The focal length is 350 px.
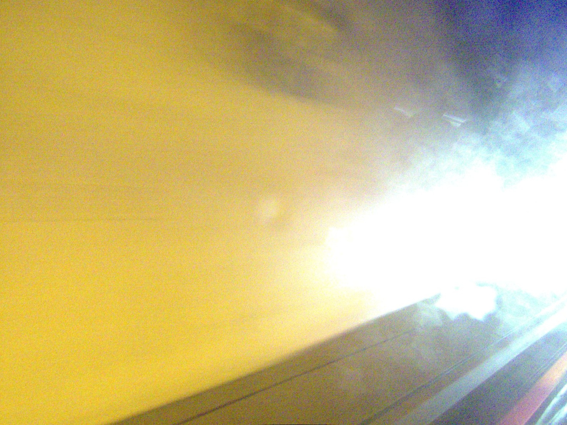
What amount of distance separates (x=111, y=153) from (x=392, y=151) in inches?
146

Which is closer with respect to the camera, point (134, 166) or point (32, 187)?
point (32, 187)

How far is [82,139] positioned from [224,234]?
3.90 feet

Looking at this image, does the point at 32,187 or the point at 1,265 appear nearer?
the point at 1,265

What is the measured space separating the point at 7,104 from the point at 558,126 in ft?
106

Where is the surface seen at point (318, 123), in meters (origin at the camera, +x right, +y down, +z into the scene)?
(0.38, -0.93, 3.78)

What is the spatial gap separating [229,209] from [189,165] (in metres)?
0.47

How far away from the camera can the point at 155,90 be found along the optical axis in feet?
8.45

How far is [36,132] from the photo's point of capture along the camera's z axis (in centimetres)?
216

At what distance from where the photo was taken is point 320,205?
3813mm

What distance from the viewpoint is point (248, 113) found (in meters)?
3.11

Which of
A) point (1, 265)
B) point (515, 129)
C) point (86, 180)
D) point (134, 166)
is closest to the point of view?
point (1, 265)

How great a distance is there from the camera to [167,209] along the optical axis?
104 inches

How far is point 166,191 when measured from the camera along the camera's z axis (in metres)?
2.68

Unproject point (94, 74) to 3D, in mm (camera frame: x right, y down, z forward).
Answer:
(-1227, -863, 2324)

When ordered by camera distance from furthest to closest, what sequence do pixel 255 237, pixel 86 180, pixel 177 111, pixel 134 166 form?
1. pixel 255 237
2. pixel 177 111
3. pixel 134 166
4. pixel 86 180

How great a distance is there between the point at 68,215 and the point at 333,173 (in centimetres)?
266

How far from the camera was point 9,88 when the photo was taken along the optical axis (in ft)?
6.77

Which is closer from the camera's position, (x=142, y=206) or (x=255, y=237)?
(x=142, y=206)

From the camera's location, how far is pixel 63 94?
223 centimetres

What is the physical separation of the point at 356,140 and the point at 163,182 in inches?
97.9

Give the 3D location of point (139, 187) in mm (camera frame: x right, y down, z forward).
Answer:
(-1019, -171, 2536)

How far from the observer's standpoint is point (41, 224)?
217cm
